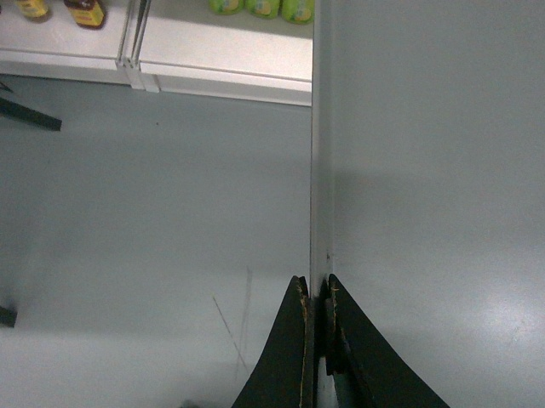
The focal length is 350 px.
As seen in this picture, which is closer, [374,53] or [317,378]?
[317,378]

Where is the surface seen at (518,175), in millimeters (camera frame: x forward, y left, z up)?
(122, -85, 13)

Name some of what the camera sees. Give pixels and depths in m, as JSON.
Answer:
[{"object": "tray", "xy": [433, 169], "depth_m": 0.120}, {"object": "low shelf board", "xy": [214, 63], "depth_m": 0.920}]

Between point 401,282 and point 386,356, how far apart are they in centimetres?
4.1

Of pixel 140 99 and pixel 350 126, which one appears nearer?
pixel 350 126

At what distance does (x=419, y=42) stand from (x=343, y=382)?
0.123 meters

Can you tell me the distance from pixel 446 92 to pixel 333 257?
7.8 cm

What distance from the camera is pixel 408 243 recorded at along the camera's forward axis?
0.111m

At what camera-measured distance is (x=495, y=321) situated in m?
0.107

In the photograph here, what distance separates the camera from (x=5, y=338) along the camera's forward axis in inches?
32.58

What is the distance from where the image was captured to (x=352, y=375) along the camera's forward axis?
71 mm

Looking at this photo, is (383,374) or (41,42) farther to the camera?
(41,42)

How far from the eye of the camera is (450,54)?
0.132 metres

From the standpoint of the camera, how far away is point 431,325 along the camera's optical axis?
0.104 metres

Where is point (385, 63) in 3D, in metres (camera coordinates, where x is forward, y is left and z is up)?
(0.128, -0.039, 0.055)

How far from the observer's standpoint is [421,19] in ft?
0.438

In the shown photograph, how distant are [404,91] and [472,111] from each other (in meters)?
0.027

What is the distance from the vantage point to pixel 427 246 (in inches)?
4.42
